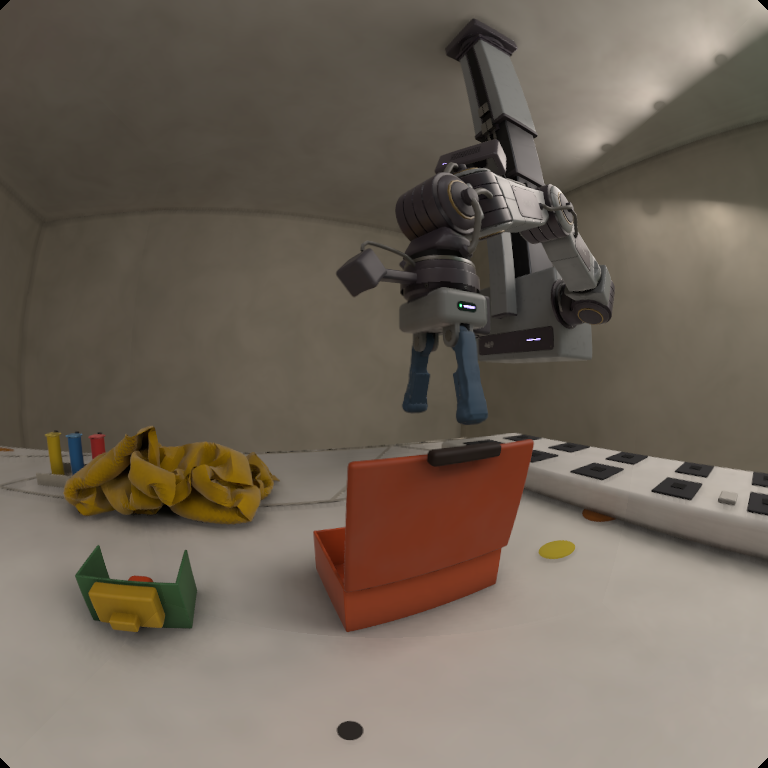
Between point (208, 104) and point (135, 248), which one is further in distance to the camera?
point (135, 248)

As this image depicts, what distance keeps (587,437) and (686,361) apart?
0.852 meters

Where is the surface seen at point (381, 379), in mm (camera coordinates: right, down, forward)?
(-22, -40, 2837)

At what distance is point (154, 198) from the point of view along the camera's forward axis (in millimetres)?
1797

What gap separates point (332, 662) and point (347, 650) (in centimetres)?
1.8

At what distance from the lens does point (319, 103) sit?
1196 mm

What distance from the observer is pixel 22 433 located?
147.9 centimetres

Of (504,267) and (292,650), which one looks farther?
(504,267)

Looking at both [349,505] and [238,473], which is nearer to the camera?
[349,505]

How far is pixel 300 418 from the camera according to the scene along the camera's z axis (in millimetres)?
2555

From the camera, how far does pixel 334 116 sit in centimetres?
131.0

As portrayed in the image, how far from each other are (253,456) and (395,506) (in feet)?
1.528

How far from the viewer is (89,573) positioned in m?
0.162

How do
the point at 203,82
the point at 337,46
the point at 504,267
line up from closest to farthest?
1. the point at 504,267
2. the point at 337,46
3. the point at 203,82

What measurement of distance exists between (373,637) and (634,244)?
2.258 meters

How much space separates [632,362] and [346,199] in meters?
2.343

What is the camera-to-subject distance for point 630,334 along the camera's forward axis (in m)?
1.552

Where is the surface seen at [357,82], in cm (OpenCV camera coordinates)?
(-12.6, -143.8, 106.1)

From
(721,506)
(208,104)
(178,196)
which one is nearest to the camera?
(721,506)

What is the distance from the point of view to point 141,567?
24.5 centimetres

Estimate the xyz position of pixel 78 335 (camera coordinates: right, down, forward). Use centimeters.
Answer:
(-246.6, -39.1, 175.8)

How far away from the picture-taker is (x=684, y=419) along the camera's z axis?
3.999 feet

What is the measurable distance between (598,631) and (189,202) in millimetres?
3026
